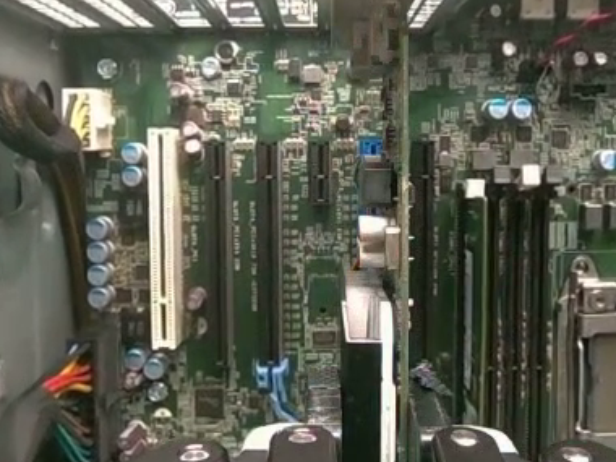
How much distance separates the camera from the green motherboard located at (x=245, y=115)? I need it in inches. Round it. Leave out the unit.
10

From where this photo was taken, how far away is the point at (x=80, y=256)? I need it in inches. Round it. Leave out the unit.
10

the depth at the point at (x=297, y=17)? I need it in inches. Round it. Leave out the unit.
9

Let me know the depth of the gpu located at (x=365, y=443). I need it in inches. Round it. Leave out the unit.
5

